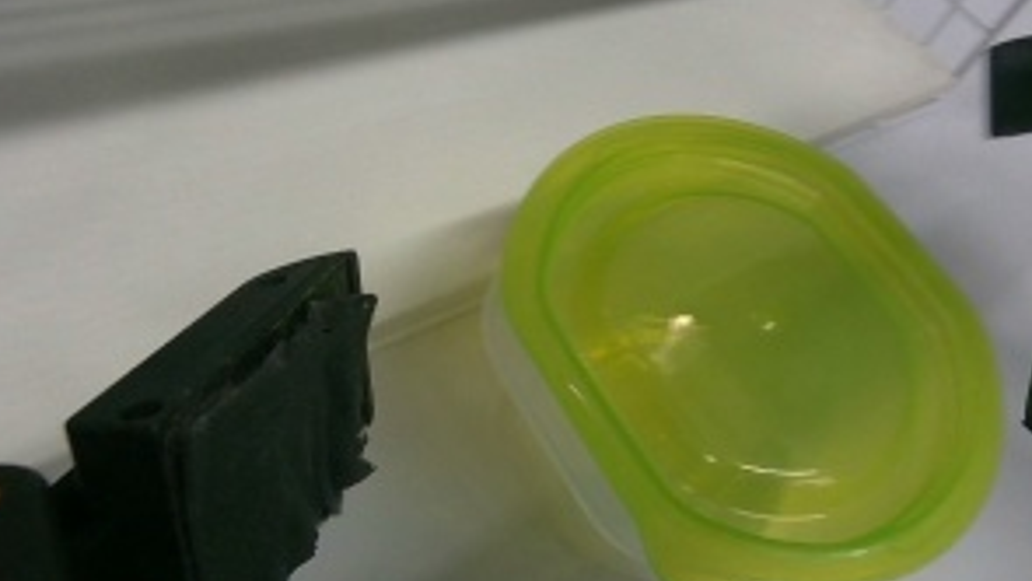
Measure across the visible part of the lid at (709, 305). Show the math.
True span ≈ 10.1 cm
Opposite edges: (595, 134), (892, 580)
Span in the image = √((892 − 595)² + (580 − 134)²) = 536 px
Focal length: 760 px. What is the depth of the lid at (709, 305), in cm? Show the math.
Distance = focal length × true span ÷ span in the image = 760 × 10.1 ÷ 536 = 14.3 cm
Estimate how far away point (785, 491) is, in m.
0.134
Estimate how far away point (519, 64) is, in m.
0.238
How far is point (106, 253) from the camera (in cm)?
15.8
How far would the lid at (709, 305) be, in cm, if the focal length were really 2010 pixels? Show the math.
Distance = focal length × true span ÷ span in the image = 2010 × 10.1 ÷ 536 = 37.9 cm
